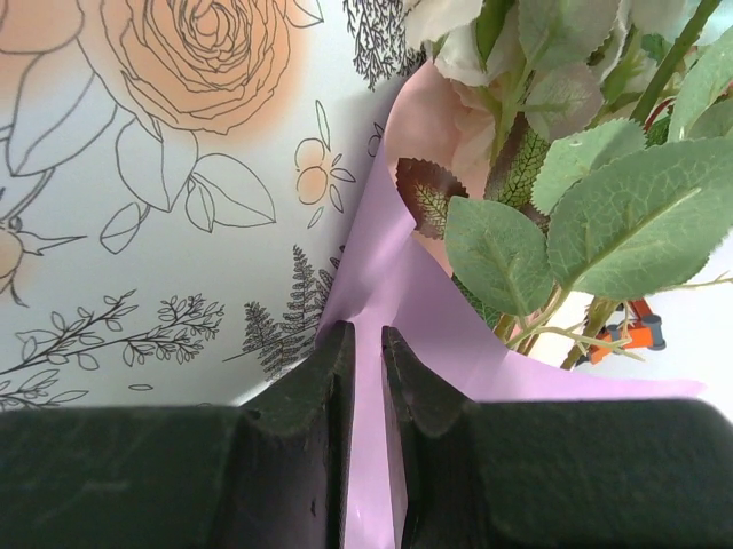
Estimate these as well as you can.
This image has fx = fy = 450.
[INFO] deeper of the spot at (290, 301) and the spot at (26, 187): The spot at (290, 301).
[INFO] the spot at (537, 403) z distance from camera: 0.034 metres.
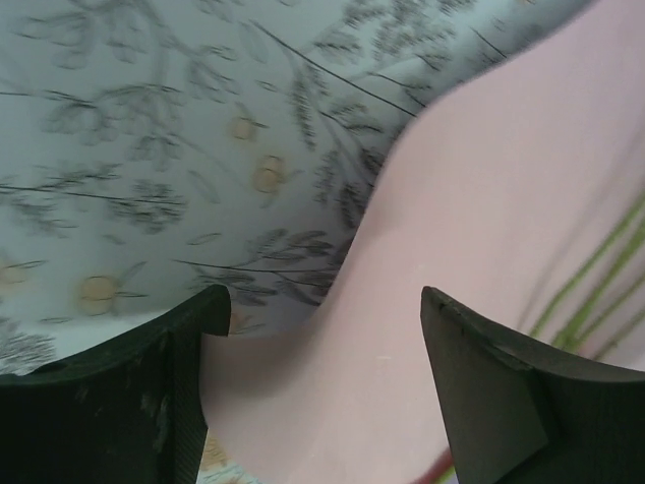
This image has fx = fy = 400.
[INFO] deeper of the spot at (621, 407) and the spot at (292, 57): The spot at (292, 57).
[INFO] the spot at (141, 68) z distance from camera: 0.110 metres.
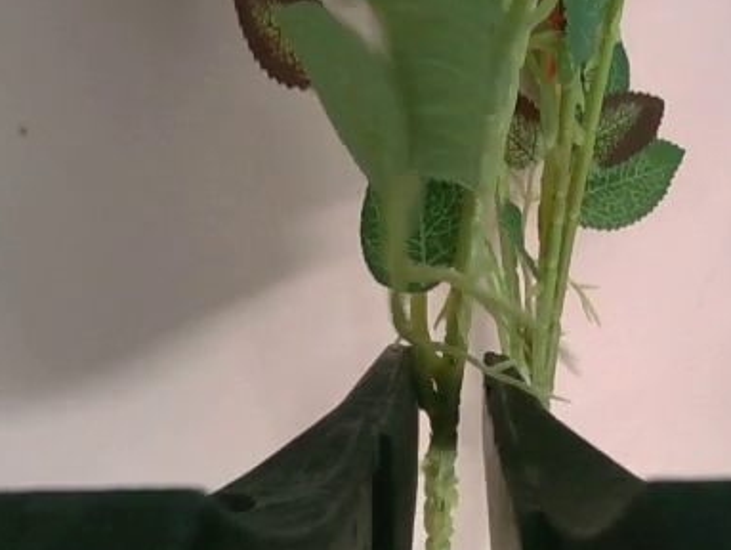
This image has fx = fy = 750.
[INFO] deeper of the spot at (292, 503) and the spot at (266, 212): The spot at (266, 212).
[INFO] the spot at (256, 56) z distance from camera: 0.142 metres.
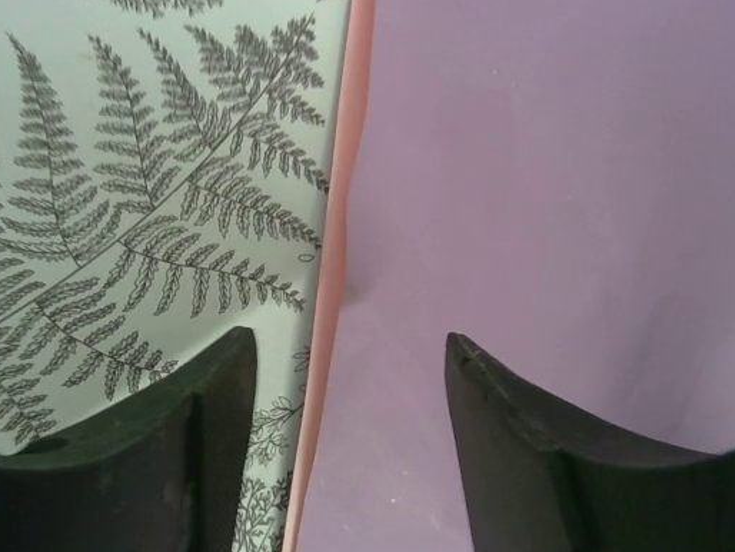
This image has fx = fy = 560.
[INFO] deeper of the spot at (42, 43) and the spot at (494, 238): The spot at (494, 238).
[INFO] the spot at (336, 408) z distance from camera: 0.177 metres.
